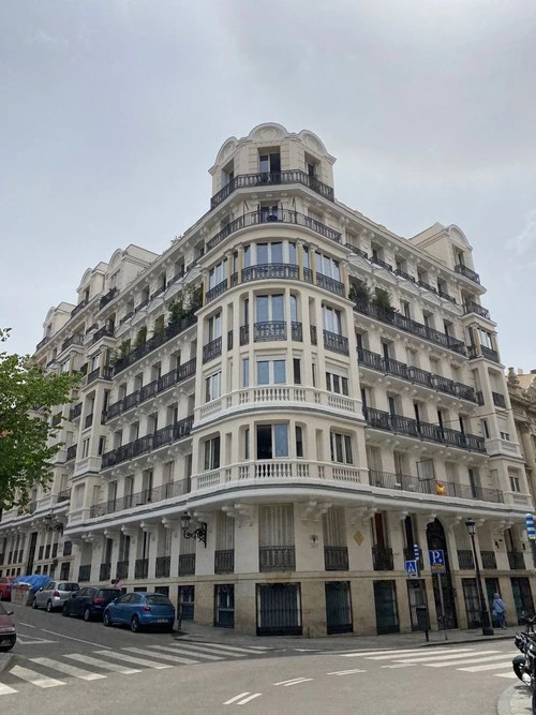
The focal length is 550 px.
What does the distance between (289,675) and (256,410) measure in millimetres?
11426

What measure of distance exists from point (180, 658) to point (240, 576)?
6982mm

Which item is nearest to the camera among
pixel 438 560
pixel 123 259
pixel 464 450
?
pixel 438 560

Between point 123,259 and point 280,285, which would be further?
point 123,259

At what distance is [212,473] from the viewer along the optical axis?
22688 millimetres

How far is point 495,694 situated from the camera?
9180 mm

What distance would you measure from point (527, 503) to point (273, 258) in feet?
67.6

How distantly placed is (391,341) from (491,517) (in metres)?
10.6

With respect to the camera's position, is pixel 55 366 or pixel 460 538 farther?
pixel 55 366

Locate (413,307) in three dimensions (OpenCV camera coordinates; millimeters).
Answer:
(8627, -2992, 32688)

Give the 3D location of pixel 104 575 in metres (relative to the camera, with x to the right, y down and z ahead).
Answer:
(-9.41, 12.53, 31.69)

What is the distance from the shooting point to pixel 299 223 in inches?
1026

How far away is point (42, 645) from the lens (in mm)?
15633

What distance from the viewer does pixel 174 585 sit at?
82.7 ft

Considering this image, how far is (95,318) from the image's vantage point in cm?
4172

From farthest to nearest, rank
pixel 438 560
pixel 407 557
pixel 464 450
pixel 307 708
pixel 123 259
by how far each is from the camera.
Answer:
pixel 123 259 → pixel 464 450 → pixel 407 557 → pixel 438 560 → pixel 307 708

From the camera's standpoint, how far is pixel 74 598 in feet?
82.8

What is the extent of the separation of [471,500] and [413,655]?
1515 centimetres

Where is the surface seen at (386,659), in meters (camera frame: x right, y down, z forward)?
(2.99, 7.63, 13.88)

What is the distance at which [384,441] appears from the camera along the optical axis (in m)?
26.6

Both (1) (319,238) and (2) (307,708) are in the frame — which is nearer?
(2) (307,708)

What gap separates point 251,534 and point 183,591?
5740 mm

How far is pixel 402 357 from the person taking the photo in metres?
29.9
